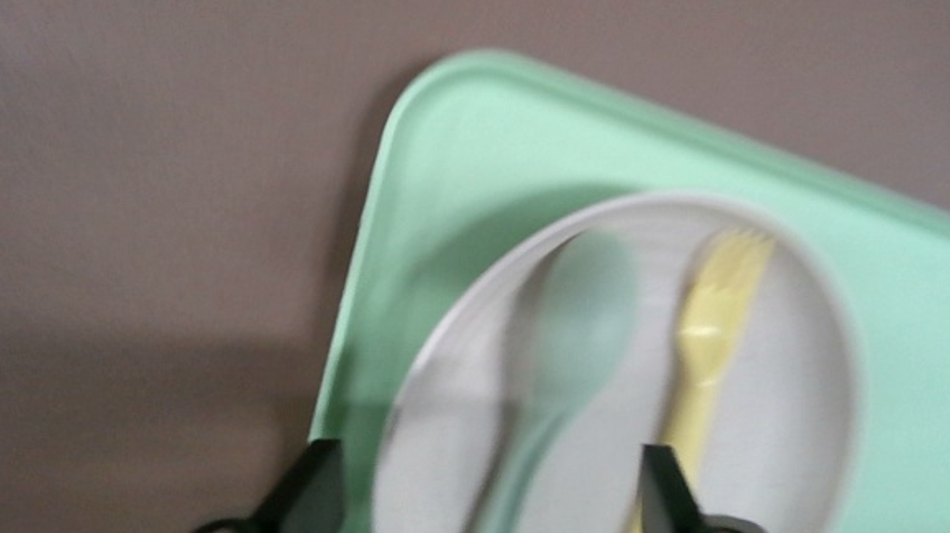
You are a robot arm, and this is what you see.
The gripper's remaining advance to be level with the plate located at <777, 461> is 8.4 centimeters.
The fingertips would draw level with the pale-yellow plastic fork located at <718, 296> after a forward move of 6.7 centimeters.
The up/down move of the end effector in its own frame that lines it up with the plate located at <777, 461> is 2.8 centimeters down.
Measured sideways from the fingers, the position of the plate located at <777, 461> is 10.7 centimeters to the right.
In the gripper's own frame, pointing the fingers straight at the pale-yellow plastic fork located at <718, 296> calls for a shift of 7.7 centimeters to the right and 4.0 centimeters up.
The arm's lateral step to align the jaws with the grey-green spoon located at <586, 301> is 2.8 centimeters to the right.
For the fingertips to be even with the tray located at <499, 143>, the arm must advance 4.5 centimeters.
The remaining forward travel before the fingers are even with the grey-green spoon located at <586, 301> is 5.1 centimeters.
